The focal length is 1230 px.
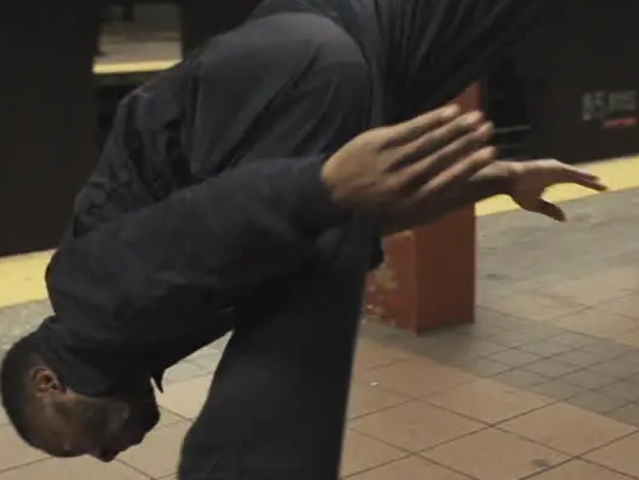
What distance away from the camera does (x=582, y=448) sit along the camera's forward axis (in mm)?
4307

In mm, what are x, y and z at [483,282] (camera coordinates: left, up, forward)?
(-891, -227, 6611)

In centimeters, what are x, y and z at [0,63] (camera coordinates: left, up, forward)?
(176, 97, 688)

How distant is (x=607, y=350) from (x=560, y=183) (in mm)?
3383

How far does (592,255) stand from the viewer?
7.07m

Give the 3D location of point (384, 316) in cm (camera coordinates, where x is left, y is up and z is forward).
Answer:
(-31, -36, 588)

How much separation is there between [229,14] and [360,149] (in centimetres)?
630

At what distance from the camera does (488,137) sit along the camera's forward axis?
1610 mm

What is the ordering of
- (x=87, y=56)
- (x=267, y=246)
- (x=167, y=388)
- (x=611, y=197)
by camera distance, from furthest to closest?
1. (x=611, y=197)
2. (x=87, y=56)
3. (x=167, y=388)
4. (x=267, y=246)

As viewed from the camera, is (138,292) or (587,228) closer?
(138,292)

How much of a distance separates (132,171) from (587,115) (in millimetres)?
8330

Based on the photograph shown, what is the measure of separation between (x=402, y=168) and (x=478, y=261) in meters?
5.53

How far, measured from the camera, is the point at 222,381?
6.12 ft

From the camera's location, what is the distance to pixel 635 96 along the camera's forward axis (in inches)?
400

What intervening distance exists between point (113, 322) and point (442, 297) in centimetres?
406

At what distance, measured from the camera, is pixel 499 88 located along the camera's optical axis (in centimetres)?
932

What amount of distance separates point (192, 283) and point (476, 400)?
10.7 ft

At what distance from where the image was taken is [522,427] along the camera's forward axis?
4.53m

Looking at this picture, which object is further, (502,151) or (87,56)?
(502,151)

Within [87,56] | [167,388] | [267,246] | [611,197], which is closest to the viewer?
[267,246]

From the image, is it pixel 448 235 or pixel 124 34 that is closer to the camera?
pixel 448 235

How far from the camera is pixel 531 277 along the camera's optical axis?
667 centimetres

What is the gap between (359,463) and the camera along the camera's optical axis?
4.25 meters
